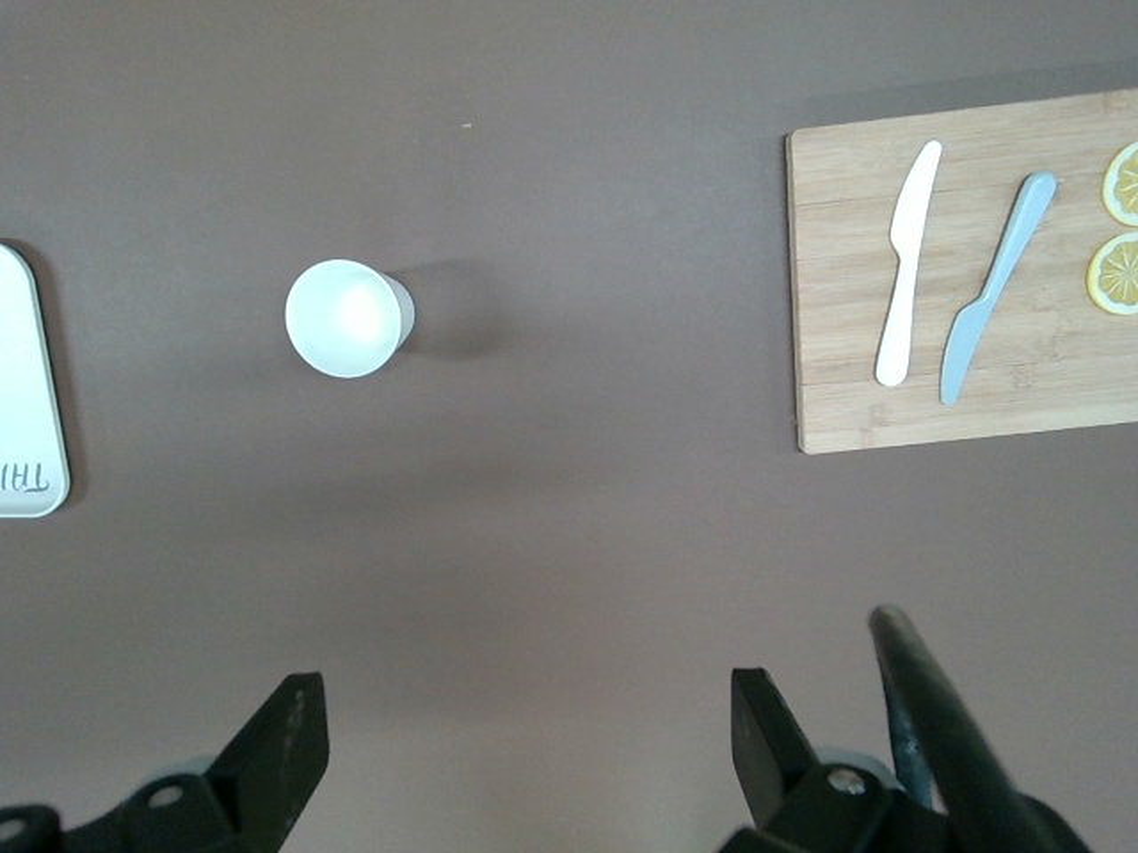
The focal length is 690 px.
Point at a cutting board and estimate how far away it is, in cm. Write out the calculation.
Location: (969, 265)
Edges: (952, 113), (984, 435)
Apparent size = sqrt((984 - 952)^2 + (435 - 113)^2) = 324 px
Physical size: about 23.6 cm
Depth = focal length * physical size / apparent size = 690 * 23.6 / 324 = 50.3 cm
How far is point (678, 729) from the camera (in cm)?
59.7
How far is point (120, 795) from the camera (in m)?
0.622
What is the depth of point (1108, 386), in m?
0.516
